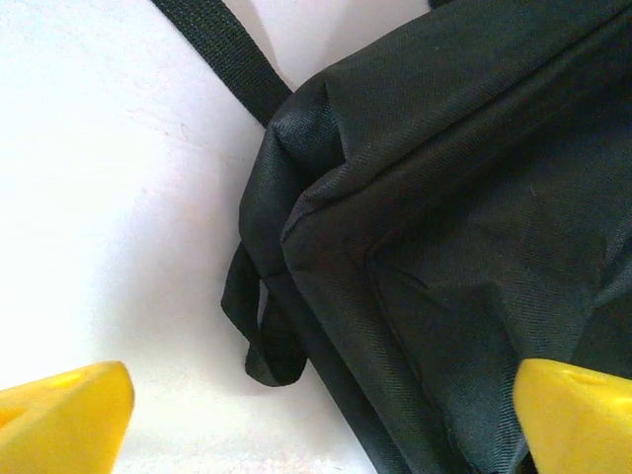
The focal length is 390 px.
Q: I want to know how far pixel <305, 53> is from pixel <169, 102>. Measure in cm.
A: The distance separating pixel <305, 53> and pixel <169, 102> is roughly 7.7 centimetres.
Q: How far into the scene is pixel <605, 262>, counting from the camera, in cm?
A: The z-distance from the camera to pixel <605, 262> is 18.7 centimetres.
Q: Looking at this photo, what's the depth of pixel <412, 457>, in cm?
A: The range from the camera to pixel <412, 457> is 17.2 centimetres.
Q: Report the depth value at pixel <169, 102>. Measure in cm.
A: The depth of pixel <169, 102> is 17.2 centimetres.
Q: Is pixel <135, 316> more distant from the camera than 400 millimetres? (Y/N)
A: N
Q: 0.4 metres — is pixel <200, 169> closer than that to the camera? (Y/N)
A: Y
